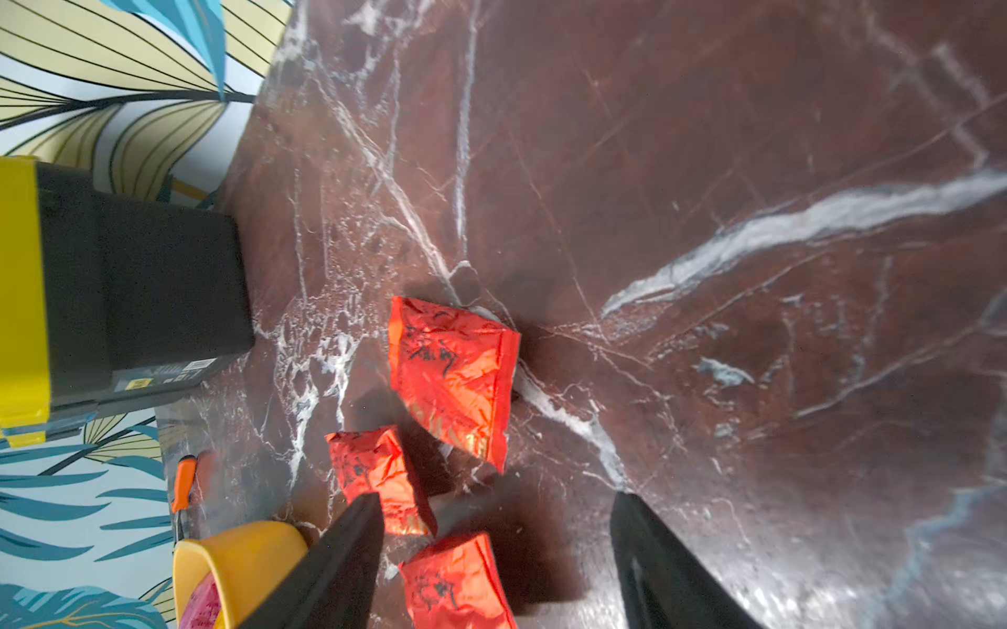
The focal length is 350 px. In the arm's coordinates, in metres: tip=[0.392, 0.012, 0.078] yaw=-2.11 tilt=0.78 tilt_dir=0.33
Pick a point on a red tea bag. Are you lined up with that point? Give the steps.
Red tea bag: at (452, 352)
Spot straight below the gripper: (592, 441)
Gap right in the image: about -0.051 m
Gap up in the image: about 0.033 m
Image right, in the arm's axes = (cos(yaw), sin(yaw)) = (cos(-2.11), sin(-2.11)) = (-0.513, -0.858)
Image up, in the arm's axes = (-sin(yaw), cos(yaw)) = (0.858, -0.513)
Move = gap right * image right + gap up * image up = -0.051 * (-0.513, -0.858) + 0.033 * (0.858, -0.513) = (0.054, 0.027) m
New position = tip + move = (0.392, 0.012) + (0.054, 0.027) = (0.446, 0.039) m
Distance to move = sqrt(0.054^2 + 0.027^2) = 0.060 m
Lined up (within 0.02 m)? 0.060 >= 0.02, so no
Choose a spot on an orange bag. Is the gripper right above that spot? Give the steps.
Orange bag: at (456, 597)
Spot straight below the gripper: (592, 441)
Gap right in the image: about -0.053 m
Gap up in the image: about -0.070 m
Image right, in the arm's axes = (cos(yaw), sin(yaw)) = (cos(-2.11), sin(-2.11)) = (-0.513, -0.858)
Image up, in the arm's axes = (-sin(yaw), cos(yaw)) = (0.858, -0.513)
Move = gap right * image right + gap up * image up = -0.053 * (-0.513, -0.858) + (-0.070) * (0.858, -0.513) = (-0.033, 0.081) m
New position = tip + move = (0.392, 0.012) + (-0.033, 0.081) = (0.359, 0.093) m
Distance to move = sqrt((-0.033)^2 + 0.081^2) = 0.087 m
Lined up (within 0.02 m)? 0.087 >= 0.02, so no
